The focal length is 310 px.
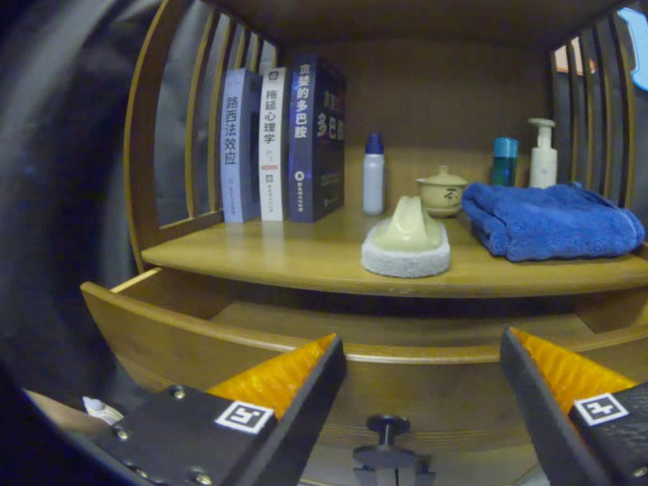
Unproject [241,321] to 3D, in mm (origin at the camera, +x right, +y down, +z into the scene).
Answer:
(-111, 113, 381)

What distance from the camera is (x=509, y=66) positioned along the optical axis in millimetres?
404

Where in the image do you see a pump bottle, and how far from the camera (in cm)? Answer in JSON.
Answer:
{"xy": [544, 153], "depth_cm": 37.0}

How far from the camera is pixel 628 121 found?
193 mm

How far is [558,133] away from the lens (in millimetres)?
381

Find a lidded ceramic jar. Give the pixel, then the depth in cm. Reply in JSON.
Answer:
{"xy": [442, 191], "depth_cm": 41.2}

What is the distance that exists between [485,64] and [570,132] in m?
0.220

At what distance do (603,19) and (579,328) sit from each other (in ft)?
1.605

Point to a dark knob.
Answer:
(388, 428)

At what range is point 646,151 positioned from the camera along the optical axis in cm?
38.5

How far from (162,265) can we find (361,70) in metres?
0.496

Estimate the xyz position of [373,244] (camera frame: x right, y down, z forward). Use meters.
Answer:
(0.039, 0.001, 0.247)

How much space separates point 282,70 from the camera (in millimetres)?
383

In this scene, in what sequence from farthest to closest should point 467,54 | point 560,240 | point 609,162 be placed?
point 467,54 > point 609,162 > point 560,240

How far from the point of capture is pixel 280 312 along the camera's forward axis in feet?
1.315

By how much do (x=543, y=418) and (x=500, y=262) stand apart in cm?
20.1

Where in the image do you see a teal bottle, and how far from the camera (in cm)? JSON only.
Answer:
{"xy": [503, 159], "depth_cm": 39.2}

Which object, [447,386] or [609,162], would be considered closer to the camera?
[447,386]

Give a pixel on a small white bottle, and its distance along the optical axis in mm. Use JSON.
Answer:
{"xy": [373, 174], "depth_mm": 452}

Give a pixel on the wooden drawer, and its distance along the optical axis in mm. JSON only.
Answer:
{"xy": [186, 331], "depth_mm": 181}

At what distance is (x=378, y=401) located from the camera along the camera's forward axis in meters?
0.154

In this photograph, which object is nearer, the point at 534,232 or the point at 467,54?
the point at 534,232

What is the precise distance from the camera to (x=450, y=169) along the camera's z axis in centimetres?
50.5
